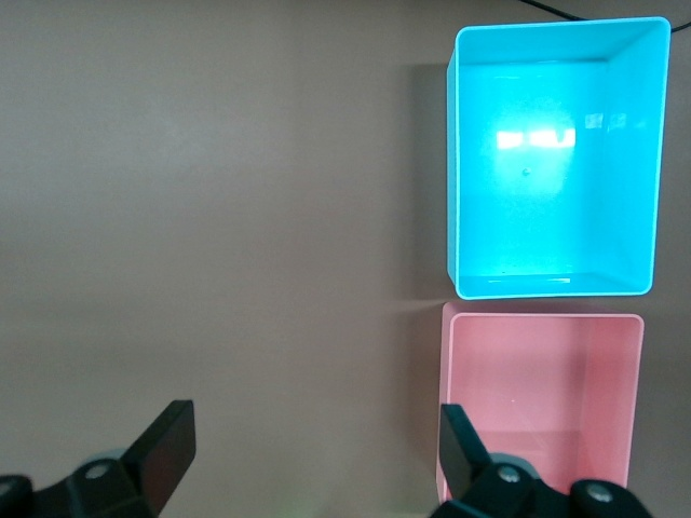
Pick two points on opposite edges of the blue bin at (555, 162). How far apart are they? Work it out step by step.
True size ≈ 32.7 cm
Edges: (558, 22), (558, 297)
Size in the image = 297 - 22 = 275 px
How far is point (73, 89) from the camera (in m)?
0.602
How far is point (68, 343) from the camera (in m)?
0.655
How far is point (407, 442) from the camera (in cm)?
65.7
